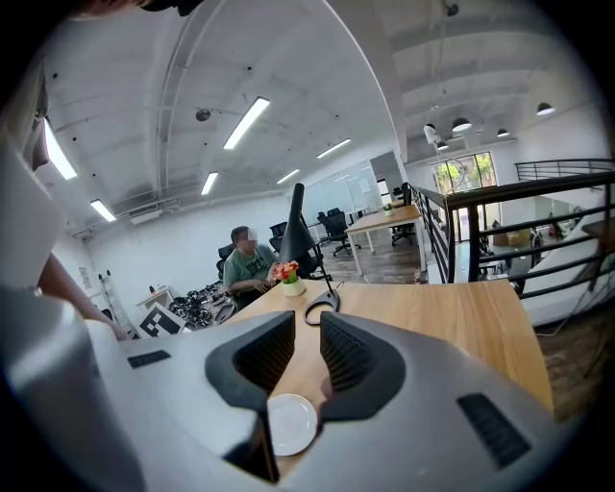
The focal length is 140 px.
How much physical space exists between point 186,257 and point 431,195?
6.02 meters

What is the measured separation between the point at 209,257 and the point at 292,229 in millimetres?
5303

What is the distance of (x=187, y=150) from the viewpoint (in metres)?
2.51

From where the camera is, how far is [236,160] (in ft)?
13.34

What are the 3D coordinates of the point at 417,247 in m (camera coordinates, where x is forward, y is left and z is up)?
(2.221, -1.928, -0.079)

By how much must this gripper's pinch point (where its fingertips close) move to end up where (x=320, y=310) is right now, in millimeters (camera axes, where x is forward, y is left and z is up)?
(477, -56, -237)

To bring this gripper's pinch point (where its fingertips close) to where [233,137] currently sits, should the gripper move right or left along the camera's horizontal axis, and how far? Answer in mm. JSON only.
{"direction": "left", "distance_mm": 1235}

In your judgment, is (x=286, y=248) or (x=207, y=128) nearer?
(x=286, y=248)

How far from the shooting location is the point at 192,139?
228.9 cm

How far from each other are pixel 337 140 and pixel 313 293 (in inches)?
216.35

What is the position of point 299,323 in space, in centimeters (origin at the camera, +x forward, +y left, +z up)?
(54.6, 3.9, -32.8)

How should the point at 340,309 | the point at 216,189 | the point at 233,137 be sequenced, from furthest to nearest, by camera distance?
the point at 216,189
the point at 233,137
the point at 340,309

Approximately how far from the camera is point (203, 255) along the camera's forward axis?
14.367 feet

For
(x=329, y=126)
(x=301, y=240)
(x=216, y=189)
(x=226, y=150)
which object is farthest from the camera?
(x=216, y=189)

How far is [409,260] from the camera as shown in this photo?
1956 millimetres

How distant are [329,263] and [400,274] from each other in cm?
154.5

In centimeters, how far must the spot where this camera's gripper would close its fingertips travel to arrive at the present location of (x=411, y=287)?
58.4

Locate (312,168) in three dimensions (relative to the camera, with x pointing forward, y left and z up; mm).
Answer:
(5334, -154, 2932)

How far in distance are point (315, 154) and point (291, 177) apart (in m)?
1.40

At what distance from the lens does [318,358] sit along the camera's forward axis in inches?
14.23

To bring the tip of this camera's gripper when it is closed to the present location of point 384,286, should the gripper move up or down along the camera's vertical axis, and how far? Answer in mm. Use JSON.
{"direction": "down", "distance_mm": 138}

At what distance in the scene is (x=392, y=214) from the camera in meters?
1.93

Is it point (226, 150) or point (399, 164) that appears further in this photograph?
point (399, 164)

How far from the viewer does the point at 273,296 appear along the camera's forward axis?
84.7cm

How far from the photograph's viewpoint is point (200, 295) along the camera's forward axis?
3.56 metres

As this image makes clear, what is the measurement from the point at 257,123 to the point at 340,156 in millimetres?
3078
